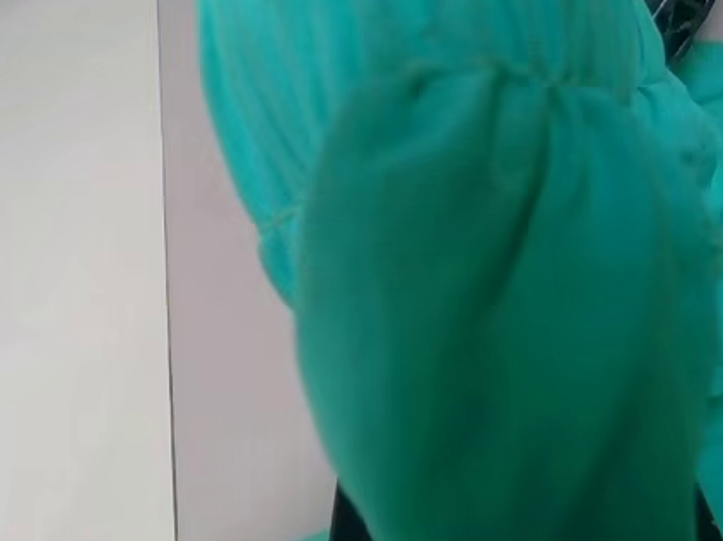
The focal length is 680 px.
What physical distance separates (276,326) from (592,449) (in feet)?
0.736

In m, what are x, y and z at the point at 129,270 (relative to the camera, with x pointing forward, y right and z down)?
(0.349, -0.117, 0.000)

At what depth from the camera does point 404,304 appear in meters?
0.094

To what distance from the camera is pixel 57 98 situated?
47.3 cm

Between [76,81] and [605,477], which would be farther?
[76,81]

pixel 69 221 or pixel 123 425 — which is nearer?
pixel 123 425

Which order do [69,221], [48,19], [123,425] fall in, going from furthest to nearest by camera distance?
[48,19] → [69,221] → [123,425]

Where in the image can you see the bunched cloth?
(505, 297)

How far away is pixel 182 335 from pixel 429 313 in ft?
0.775

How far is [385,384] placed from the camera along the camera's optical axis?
88 millimetres

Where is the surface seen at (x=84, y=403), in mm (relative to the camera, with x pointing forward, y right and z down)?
(317, -126, 61)

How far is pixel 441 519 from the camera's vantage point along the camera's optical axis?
6.6 cm

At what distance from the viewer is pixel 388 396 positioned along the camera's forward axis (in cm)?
8.6

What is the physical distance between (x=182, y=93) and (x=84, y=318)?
14.7 centimetres

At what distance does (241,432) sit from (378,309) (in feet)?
0.615

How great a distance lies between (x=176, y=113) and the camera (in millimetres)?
399

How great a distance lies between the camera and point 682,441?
0.075m

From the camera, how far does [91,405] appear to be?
0.314 m
